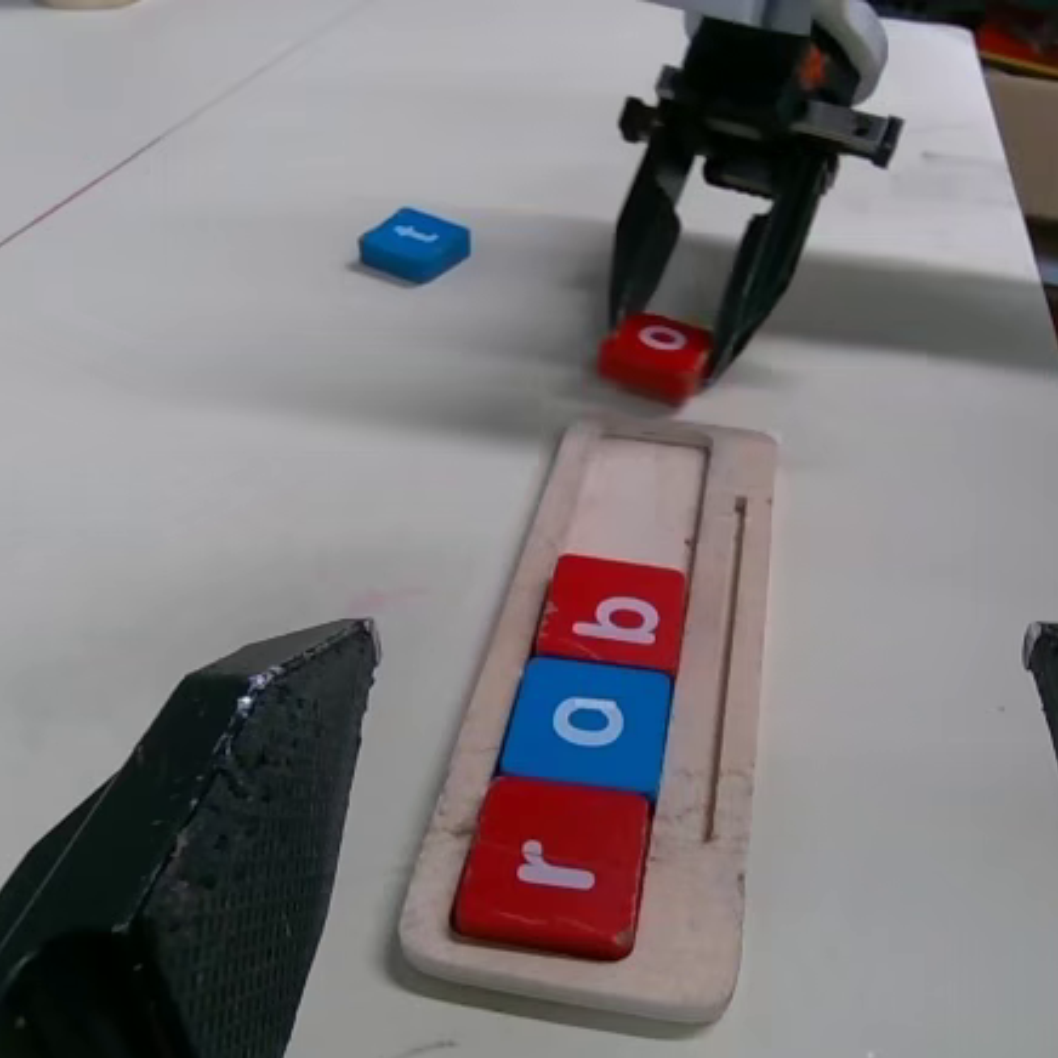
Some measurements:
Q1. Would the tile at column 554, row 867 make it through a 1.9 inches-wide passage? Answer in JSON.
A1. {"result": true}

